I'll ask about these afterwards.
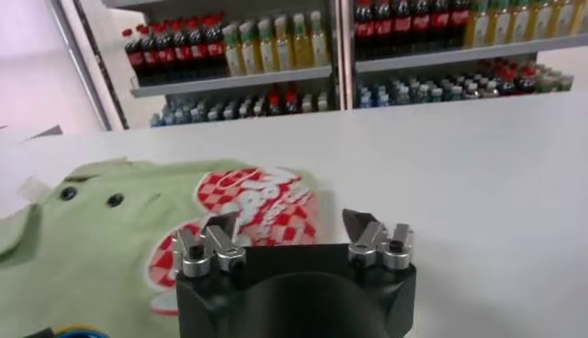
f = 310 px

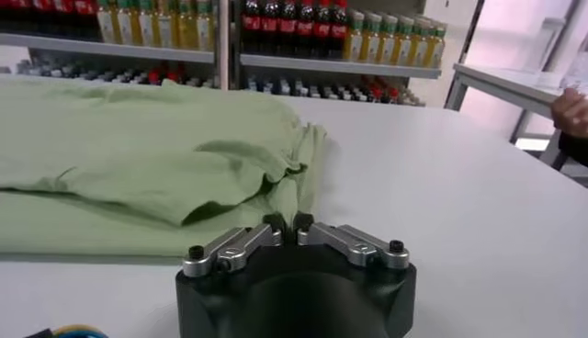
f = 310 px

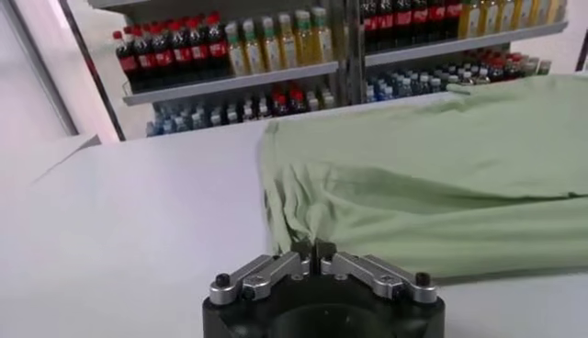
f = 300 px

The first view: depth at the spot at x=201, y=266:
163 millimetres
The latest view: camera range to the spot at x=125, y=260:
252 millimetres
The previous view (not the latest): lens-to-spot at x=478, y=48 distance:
1951 millimetres
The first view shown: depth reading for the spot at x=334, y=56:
1168 millimetres
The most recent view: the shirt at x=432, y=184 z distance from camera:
284 millimetres
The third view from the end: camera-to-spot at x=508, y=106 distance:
446 millimetres
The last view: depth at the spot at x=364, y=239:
255 millimetres
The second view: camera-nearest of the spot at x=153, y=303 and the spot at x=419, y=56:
the spot at x=153, y=303
